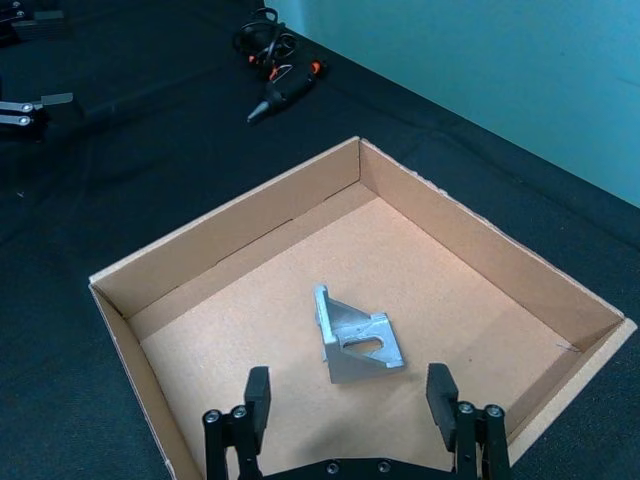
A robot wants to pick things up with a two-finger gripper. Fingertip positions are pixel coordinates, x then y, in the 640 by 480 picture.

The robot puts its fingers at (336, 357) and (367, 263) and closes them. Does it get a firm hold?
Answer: No

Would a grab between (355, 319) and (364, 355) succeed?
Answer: No

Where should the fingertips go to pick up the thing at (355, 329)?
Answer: [[327, 397], [359, 292]]

